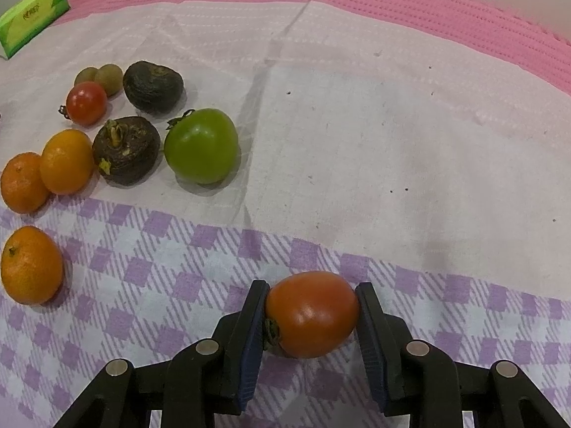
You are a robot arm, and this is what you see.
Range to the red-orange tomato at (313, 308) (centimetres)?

9.8

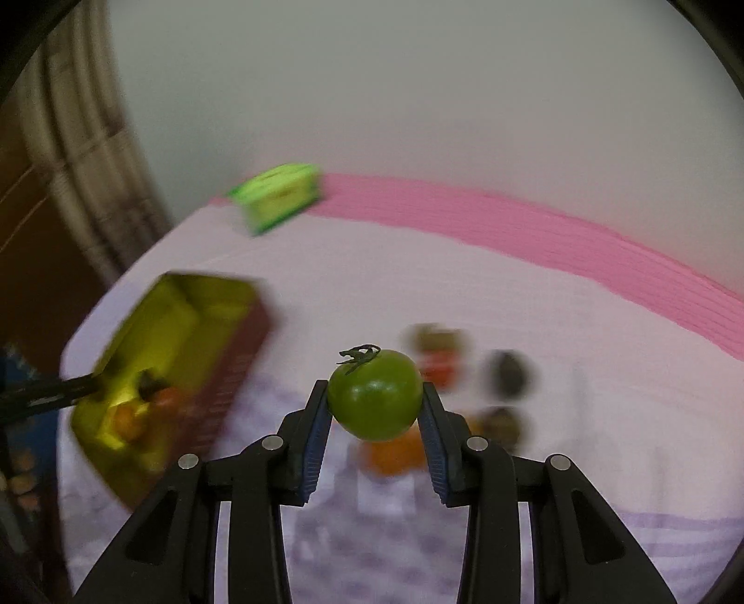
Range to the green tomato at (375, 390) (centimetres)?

9.7

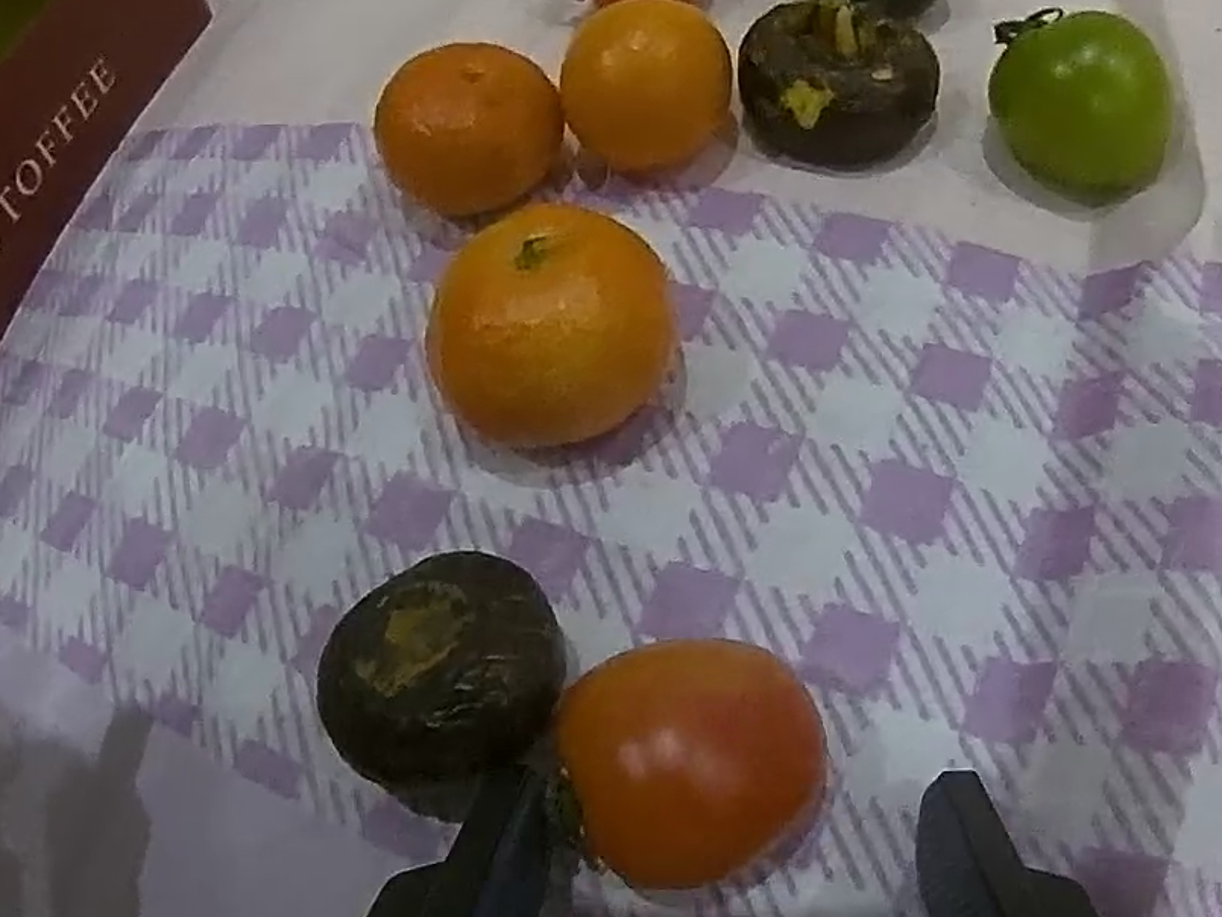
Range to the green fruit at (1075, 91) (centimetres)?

15.1

